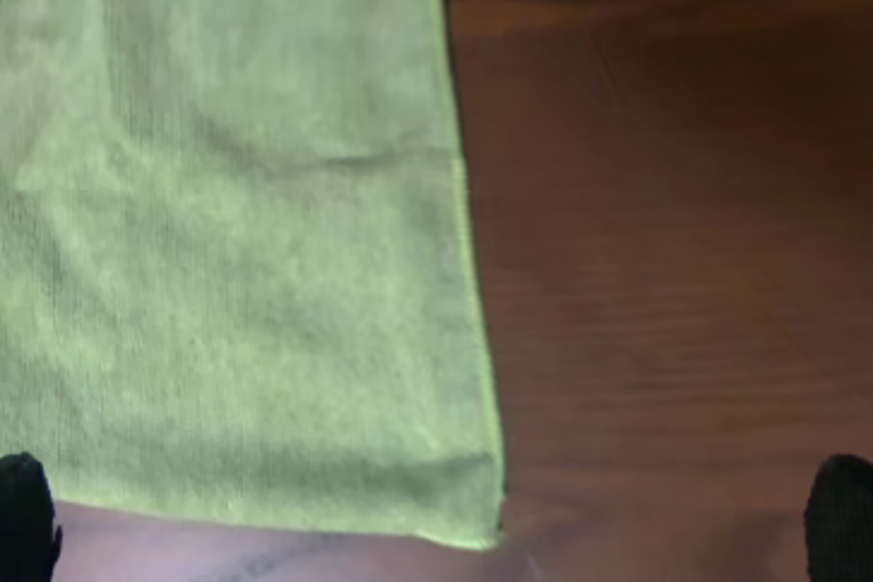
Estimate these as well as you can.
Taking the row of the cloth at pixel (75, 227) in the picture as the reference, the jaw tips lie below it.
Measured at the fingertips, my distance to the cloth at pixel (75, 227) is 10 inches.
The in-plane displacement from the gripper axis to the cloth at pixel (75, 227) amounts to 5 inches to the left and 2 inches down.
